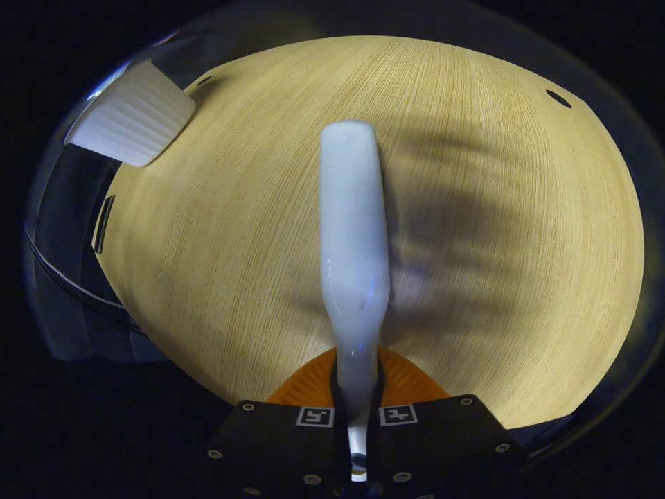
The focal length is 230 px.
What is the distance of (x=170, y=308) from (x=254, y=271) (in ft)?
0.437

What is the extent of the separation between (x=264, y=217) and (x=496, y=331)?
197mm

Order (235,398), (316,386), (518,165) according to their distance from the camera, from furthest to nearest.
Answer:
(235,398) > (518,165) > (316,386)

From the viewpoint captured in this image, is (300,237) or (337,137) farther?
(300,237)

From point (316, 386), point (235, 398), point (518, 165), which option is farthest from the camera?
point (235, 398)

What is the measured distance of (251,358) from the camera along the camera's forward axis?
6.56 inches

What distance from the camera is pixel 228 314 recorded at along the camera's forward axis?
6.87 inches

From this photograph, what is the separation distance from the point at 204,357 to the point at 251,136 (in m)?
0.253

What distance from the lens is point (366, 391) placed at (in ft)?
0.283

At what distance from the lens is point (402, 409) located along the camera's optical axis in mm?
60

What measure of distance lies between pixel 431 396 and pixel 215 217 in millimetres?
214

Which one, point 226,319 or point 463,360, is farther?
point 226,319

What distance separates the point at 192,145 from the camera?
0.686ft

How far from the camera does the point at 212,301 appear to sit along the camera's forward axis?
0.181m

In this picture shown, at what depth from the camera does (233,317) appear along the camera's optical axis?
173 mm

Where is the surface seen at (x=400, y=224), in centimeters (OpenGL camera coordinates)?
(4.5, 2.0, -14.6)

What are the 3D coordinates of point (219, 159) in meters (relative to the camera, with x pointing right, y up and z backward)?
(-0.112, 0.104, -0.191)

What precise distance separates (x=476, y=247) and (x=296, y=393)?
0.473ft

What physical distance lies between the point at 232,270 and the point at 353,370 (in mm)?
134

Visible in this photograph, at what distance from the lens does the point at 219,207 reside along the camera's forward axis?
0.605ft

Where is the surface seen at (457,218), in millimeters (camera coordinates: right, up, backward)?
(83, 26, -136)

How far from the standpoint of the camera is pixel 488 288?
0.126m

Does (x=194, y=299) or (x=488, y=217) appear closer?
(x=488, y=217)
